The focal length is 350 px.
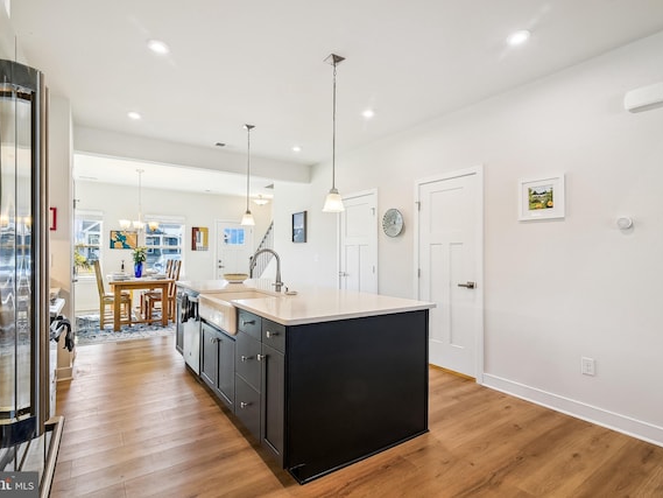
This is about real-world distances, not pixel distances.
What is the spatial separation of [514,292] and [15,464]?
131 inches

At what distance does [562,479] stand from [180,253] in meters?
8.22

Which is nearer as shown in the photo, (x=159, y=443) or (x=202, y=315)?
(x=159, y=443)

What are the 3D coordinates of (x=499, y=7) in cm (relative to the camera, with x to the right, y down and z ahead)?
(101, -146, 214)

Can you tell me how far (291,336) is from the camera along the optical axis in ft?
6.06

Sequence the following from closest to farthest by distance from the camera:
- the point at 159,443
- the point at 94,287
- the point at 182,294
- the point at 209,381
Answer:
the point at 159,443 → the point at 209,381 → the point at 182,294 → the point at 94,287

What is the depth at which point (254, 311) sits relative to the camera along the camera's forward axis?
2.10 m

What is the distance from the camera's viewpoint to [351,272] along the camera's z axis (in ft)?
16.7

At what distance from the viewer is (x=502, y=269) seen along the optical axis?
127 inches

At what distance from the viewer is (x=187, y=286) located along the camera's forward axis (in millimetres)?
3613

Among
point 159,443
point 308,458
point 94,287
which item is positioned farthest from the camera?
point 94,287

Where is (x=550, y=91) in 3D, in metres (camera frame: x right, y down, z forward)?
(1.80, -1.29, 2.91)

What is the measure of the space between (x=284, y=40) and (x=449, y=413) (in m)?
3.02

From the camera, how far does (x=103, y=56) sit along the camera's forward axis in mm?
2697

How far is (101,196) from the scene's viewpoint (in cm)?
752

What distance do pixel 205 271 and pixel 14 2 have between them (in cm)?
704

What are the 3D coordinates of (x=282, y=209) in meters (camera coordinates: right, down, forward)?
(-0.96, -0.77, 6.93)

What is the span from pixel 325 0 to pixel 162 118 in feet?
8.49

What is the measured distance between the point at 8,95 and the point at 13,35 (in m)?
0.38

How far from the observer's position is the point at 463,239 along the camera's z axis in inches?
141

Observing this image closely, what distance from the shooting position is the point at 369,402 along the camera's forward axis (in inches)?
84.1

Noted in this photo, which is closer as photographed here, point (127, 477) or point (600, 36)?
point (127, 477)

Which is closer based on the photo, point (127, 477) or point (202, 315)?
point (127, 477)
